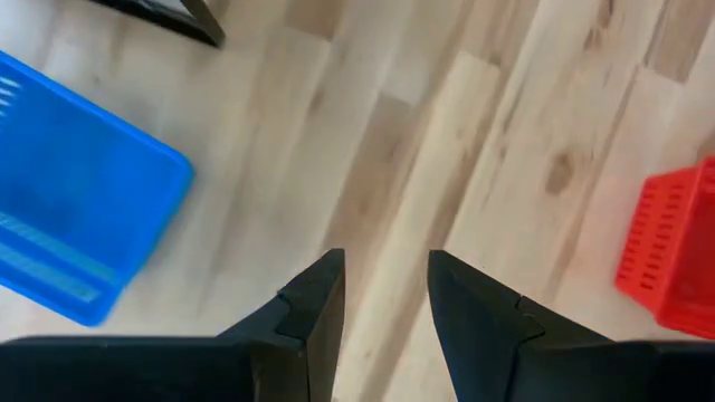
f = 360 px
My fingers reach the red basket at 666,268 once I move 19.0 cm to the right, 6.4 cm down and 11.0 cm forward.
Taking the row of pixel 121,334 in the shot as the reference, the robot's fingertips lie above it.
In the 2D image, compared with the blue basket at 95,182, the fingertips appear lower.
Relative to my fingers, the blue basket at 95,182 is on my left.
